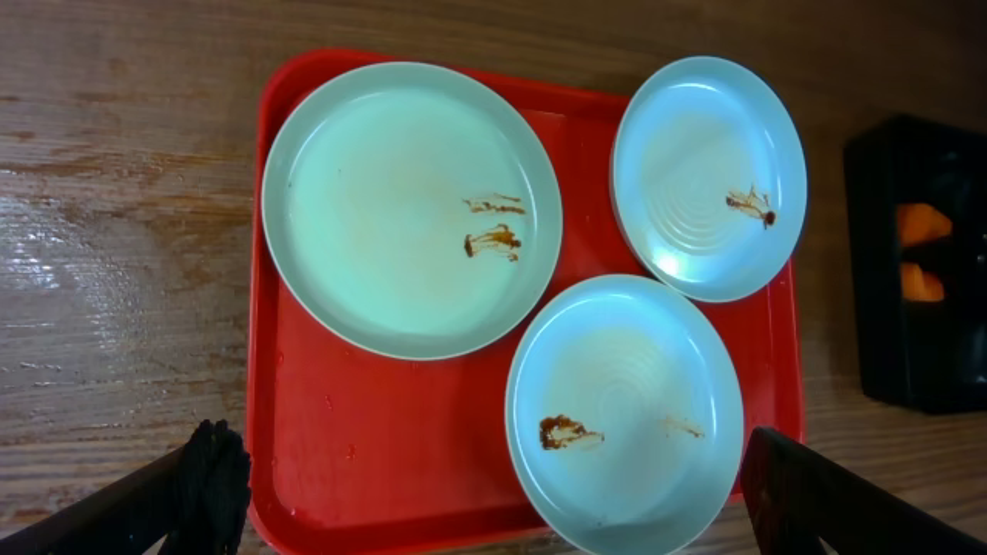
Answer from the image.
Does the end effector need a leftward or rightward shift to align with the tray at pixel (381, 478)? Left.
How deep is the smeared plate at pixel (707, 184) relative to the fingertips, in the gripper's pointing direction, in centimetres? Roughly 31.8 centimetres.
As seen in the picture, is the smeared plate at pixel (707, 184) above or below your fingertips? Above.
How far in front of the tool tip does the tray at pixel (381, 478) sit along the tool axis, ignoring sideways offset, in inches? Roughly 5.5 inches.
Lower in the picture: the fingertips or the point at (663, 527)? The point at (663, 527).
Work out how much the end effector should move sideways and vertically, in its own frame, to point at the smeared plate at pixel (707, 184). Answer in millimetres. Right: 171 millimetres / down: 35 millimetres.
